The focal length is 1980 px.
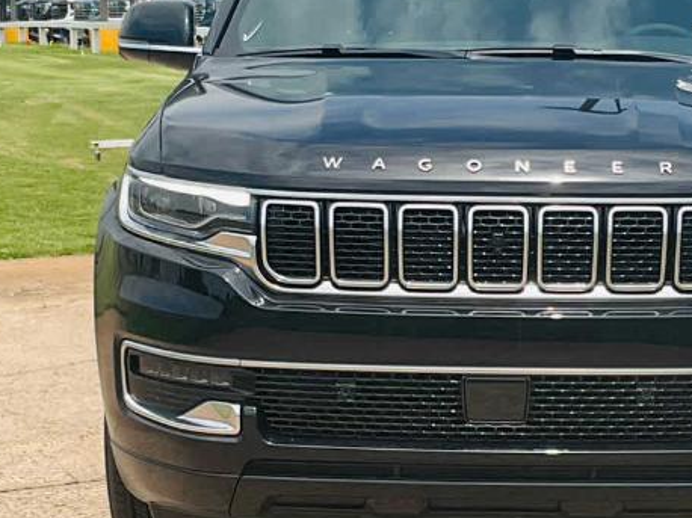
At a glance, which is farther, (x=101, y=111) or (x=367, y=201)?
(x=101, y=111)

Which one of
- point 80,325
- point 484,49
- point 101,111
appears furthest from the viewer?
point 101,111

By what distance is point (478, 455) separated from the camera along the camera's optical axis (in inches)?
167

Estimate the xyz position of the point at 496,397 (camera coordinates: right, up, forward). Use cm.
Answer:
(32, -30, 423)

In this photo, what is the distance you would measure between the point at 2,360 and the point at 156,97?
54.1 feet

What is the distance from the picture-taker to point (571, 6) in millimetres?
5678

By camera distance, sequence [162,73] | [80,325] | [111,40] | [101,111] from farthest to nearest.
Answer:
[111,40] > [162,73] > [101,111] > [80,325]

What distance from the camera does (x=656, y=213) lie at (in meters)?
4.23

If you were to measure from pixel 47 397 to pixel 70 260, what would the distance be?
3.84 meters

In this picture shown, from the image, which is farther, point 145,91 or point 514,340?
point 145,91

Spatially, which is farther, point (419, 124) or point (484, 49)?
point (484, 49)

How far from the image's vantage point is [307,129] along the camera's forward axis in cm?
450

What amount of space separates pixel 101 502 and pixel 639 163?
2.35m

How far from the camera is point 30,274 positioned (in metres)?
10.7

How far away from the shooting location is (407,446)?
428 centimetres

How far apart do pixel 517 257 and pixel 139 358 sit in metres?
0.90

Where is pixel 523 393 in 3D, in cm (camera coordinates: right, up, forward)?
(38, -29, 423)

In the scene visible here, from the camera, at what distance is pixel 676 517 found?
4.34m

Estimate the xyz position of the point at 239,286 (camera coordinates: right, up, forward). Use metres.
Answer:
(-0.23, -0.06, 4.32)

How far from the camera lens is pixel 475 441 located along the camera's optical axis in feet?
14.0

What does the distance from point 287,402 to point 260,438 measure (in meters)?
0.10

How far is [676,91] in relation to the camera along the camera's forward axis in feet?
16.0

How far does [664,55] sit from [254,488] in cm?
186
